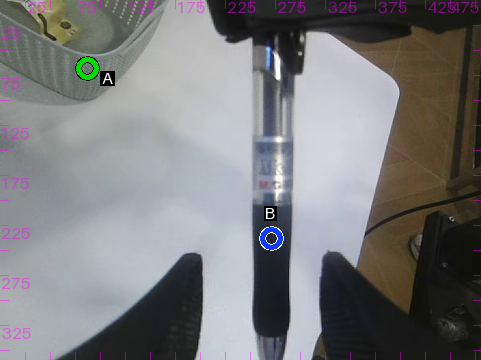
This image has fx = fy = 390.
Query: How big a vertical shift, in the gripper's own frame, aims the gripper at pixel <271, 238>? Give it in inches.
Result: 0.9 in up
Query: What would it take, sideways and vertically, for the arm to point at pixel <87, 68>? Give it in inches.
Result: 6.1 in left; 1.5 in up
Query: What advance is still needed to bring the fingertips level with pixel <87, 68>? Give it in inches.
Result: 10.5 in
